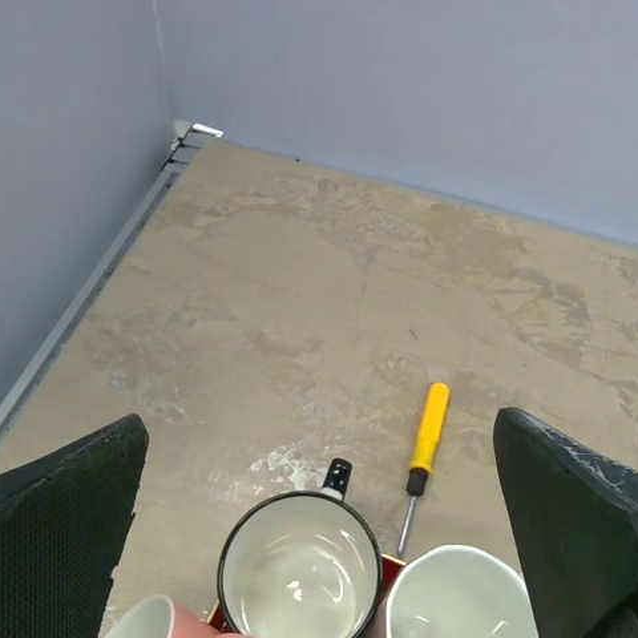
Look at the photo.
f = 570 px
Operator: Scanning the photo from right to left, which object comes up first: the black cup at <299, 569> or the white-rimmed cup at <457, 594>?
(A) the black cup
(B) the white-rimmed cup
Robot: (B)
Operator: To stack the black cup at <299, 569> on top of the white-rimmed cup at <457, 594>, which way across the picture must the black cup at <299, 569> be moved, right or left?
(A) right
(B) left
Robot: (A)
